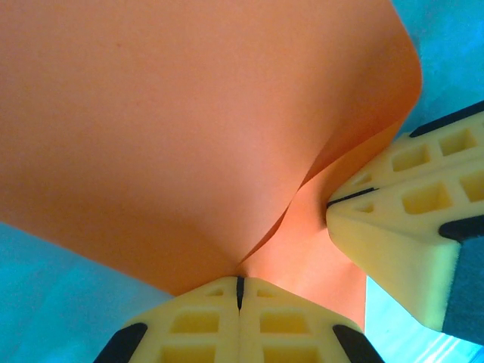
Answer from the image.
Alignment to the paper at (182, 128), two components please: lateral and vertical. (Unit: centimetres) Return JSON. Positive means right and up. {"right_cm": -1.3, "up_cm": 5.4}
